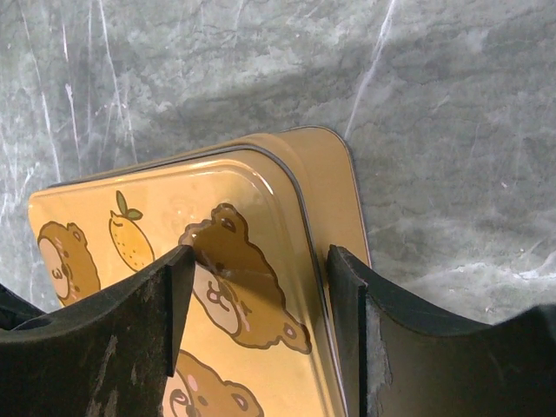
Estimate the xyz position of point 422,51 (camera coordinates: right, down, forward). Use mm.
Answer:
(59, -64, 153)

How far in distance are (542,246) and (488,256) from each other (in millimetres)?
20

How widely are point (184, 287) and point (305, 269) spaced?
46 millimetres

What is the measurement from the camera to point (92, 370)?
0.066 m

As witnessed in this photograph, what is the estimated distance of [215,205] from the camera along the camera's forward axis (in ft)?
0.444

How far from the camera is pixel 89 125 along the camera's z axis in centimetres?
28.4

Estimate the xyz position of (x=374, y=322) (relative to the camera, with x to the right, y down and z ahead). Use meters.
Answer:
(0.021, 0.025, 0.081)

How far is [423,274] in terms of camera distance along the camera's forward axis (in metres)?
0.176

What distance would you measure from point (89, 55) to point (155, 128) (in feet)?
0.262

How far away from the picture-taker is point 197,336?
168mm

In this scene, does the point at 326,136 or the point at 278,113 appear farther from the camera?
the point at 278,113

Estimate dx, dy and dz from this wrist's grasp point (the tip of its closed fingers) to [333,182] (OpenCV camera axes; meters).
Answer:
(0.030, -0.029, 0.008)

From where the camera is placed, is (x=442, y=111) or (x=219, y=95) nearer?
(x=442, y=111)

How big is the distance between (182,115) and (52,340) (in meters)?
0.193

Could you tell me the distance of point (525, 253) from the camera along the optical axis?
151 millimetres

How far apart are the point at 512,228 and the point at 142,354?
0.144 metres

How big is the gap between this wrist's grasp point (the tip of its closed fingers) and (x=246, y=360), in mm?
45

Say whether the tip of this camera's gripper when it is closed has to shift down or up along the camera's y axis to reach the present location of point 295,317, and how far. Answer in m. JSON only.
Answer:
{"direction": "down", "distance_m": 0.020}

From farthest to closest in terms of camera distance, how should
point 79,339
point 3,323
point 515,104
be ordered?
point 3,323 → point 515,104 → point 79,339

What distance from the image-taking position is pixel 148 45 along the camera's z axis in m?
0.232

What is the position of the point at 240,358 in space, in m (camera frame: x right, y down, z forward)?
(-0.016, 0.062, 0.156)

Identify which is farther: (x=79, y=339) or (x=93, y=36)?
(x=93, y=36)

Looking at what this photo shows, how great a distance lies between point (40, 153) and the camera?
33.3cm

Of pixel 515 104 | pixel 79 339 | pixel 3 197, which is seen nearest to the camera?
pixel 79 339

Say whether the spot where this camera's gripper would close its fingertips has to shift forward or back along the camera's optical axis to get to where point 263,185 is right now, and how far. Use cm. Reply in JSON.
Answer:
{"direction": "back", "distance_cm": 2.7}

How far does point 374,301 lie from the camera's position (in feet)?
0.290
